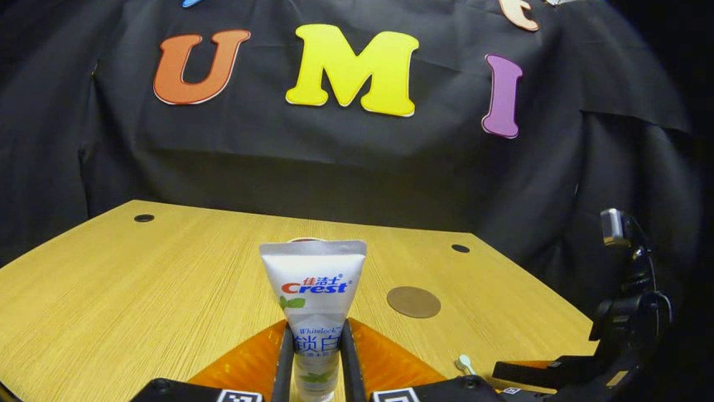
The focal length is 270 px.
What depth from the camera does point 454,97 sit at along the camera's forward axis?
25.89 inches

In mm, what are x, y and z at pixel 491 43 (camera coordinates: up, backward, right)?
(587, -641, 467)

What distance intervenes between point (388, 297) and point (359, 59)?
63.6 cm

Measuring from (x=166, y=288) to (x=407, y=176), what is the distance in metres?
0.615

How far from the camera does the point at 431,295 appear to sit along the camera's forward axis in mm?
413

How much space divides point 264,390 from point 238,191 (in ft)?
2.103

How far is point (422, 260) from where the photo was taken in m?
0.545

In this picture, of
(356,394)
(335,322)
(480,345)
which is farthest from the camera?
(480,345)

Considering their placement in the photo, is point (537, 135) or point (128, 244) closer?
point (128, 244)

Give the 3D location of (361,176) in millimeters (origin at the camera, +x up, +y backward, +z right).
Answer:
(72, -674, 13)

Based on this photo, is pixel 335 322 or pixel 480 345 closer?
pixel 335 322

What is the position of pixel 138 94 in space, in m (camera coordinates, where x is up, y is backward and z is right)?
(0.366, -0.506, -0.603)

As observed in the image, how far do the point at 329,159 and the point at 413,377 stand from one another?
0.610 meters

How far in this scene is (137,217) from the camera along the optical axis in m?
0.465

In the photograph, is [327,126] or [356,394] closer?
[356,394]

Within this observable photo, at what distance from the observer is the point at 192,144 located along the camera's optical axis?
585 millimetres

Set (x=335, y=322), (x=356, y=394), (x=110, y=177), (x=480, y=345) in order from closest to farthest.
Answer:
1. (x=356, y=394)
2. (x=335, y=322)
3. (x=480, y=345)
4. (x=110, y=177)

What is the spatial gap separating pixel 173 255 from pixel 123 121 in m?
0.526

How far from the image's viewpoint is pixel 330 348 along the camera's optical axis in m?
0.122

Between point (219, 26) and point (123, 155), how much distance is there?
1.714ft

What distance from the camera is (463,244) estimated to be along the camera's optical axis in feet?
2.222

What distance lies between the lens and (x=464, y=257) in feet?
1.954

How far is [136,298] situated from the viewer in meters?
0.236
